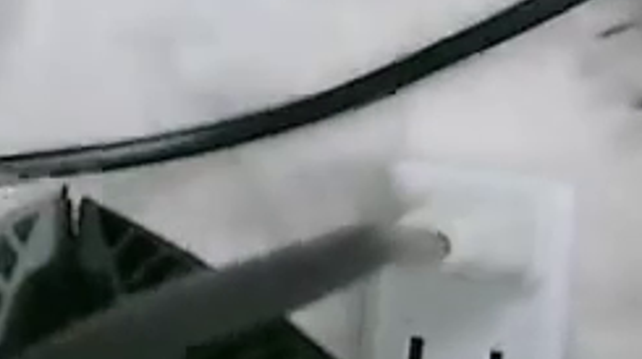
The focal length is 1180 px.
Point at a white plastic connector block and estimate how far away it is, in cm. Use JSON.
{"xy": [462, 352], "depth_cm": 20.0}
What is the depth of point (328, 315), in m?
0.206
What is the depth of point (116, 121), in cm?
21.7
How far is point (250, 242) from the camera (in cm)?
21.0
